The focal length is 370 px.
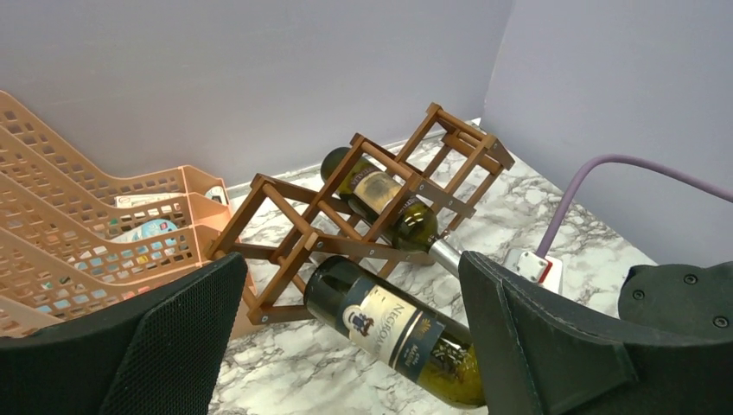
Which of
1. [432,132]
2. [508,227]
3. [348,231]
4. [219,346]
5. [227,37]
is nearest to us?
[219,346]

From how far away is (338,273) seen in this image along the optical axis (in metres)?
0.401

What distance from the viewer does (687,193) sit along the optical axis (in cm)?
65.6

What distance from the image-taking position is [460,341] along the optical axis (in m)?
0.347

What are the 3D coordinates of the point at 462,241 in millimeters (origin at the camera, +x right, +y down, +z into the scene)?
(173, 56, 708)

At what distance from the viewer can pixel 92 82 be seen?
1.792 feet

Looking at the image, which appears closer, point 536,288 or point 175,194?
point 536,288

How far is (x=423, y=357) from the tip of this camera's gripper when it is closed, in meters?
0.233

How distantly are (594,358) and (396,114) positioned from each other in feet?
2.824

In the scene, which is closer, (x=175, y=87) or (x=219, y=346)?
(x=219, y=346)

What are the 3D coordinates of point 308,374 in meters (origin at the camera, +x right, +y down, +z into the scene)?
(-0.086, 0.225, 0.517)

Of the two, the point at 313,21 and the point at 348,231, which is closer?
the point at 348,231

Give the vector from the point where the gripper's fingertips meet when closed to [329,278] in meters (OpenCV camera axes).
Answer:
(-0.036, 0.052, 0.250)

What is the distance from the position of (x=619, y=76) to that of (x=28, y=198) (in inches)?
37.15

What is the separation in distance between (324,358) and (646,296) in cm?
41.8

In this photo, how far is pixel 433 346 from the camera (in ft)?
1.126

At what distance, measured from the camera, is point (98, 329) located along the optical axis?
0.073 meters

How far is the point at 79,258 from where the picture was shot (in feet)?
1.752

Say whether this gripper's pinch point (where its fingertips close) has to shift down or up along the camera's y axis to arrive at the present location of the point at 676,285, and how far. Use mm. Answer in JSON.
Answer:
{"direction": "down", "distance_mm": 25}

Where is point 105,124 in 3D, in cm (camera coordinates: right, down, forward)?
(-42.2, -13.9, 59.2)

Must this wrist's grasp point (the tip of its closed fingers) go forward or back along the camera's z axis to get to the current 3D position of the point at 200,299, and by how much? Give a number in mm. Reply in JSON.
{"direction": "back", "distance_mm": 42}

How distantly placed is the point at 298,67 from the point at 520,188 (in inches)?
20.98

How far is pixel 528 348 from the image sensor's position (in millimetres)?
89

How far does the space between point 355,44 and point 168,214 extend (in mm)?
463

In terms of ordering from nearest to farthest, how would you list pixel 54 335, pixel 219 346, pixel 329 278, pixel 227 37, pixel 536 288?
1. pixel 54 335
2. pixel 536 288
3. pixel 219 346
4. pixel 329 278
5. pixel 227 37

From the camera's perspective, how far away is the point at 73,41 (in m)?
0.506

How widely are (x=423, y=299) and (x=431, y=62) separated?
529 mm
